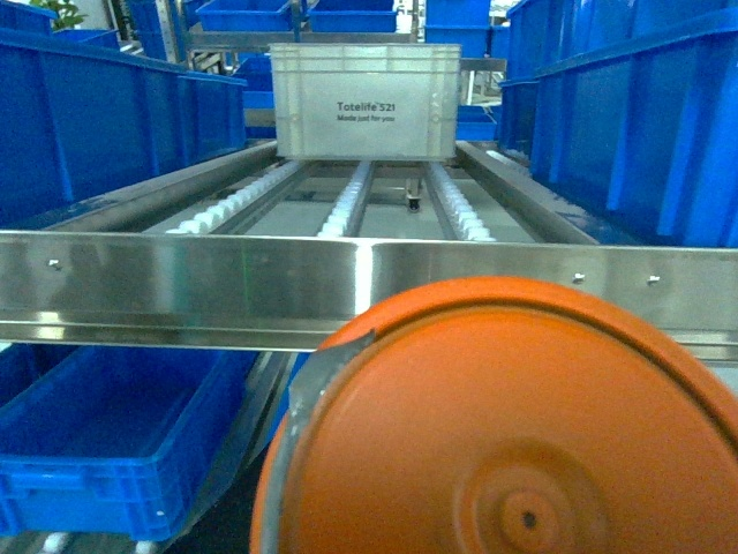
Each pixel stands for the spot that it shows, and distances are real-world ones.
The vector from the spot at x=518, y=53 to the spot at x=37, y=236 has a length of 1008 mm.
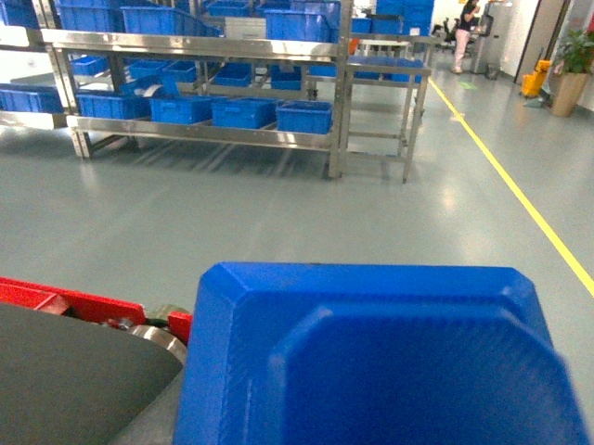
The vector from the spot at x=70, y=14 to the spot at x=77, y=25 has a length of 66 mm.
